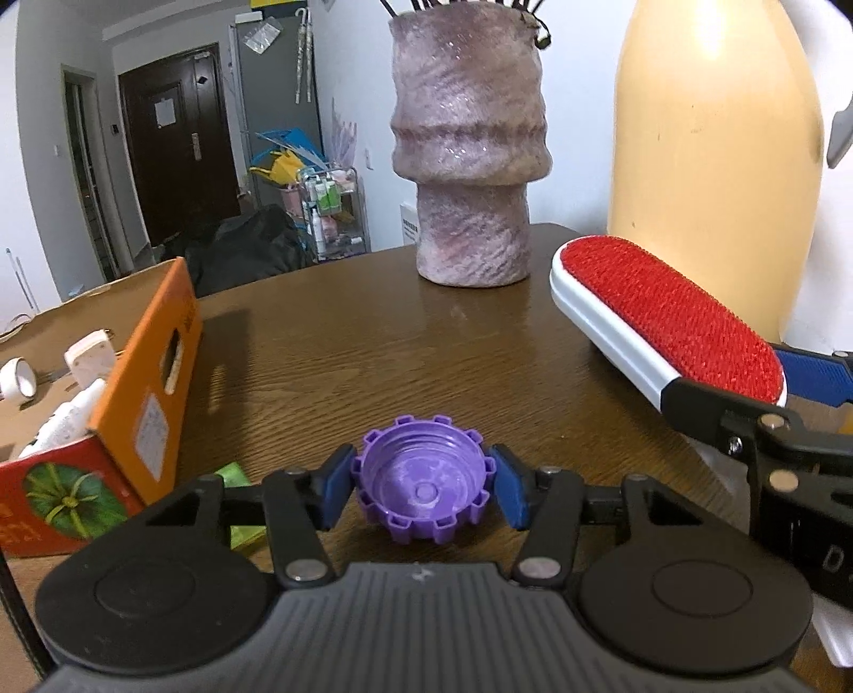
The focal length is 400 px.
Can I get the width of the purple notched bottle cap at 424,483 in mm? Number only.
48

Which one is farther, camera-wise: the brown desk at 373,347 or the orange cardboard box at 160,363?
brown desk

